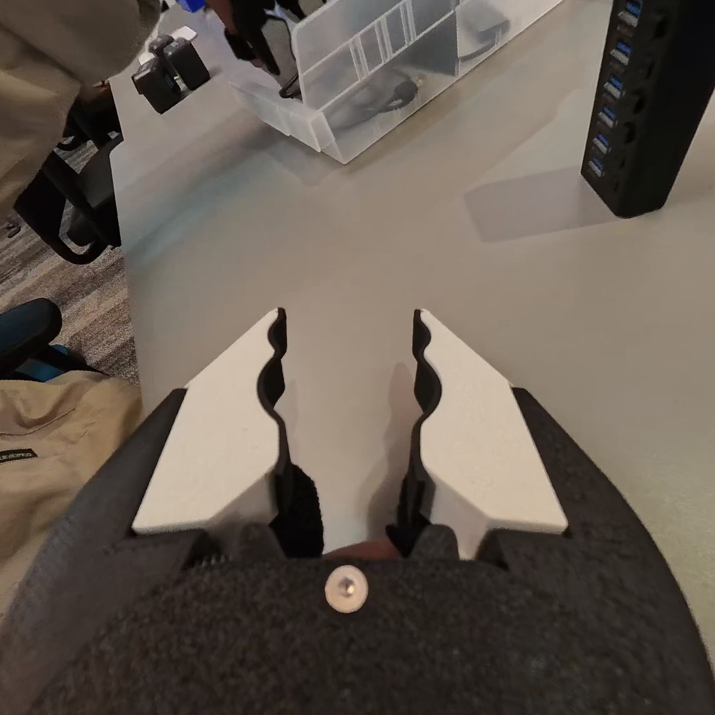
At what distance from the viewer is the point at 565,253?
0.191 metres

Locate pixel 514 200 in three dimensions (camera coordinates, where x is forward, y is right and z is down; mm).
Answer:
(221, 99, -100)

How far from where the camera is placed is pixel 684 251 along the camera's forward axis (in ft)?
0.554

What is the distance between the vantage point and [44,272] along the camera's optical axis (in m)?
2.138

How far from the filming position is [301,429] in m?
0.193

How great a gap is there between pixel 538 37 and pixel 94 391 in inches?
19.75

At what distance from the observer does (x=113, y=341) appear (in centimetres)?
150.7

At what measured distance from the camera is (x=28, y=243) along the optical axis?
2488 millimetres

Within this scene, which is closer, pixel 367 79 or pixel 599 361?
pixel 599 361

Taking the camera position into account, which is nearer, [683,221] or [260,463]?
[260,463]

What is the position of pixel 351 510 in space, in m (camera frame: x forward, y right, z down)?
(0.164, -0.003, 0.070)

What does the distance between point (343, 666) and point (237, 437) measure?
0.154 feet

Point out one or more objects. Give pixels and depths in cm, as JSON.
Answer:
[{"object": "bin", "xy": [433, 41], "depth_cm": 27.6}, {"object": "tall black hub", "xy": [668, 64], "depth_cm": 13.0}, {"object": "worktop", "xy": [388, 245], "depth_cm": 24.0}]

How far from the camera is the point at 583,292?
177 millimetres

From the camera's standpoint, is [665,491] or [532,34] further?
[532,34]

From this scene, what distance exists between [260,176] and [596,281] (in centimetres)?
31.8

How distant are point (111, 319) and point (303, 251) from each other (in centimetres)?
172.5

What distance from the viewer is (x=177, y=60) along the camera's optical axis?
0.591 m
